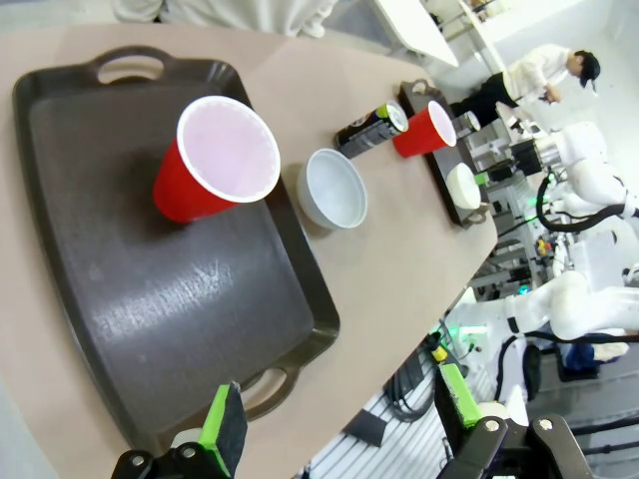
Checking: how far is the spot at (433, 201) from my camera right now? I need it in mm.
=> 789
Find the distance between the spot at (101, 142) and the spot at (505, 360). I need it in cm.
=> 127.1
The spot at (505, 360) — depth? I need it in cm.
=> 108.4
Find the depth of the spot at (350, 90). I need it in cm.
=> 72.4
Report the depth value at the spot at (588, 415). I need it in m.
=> 2.495
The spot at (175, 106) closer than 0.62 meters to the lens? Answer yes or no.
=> yes
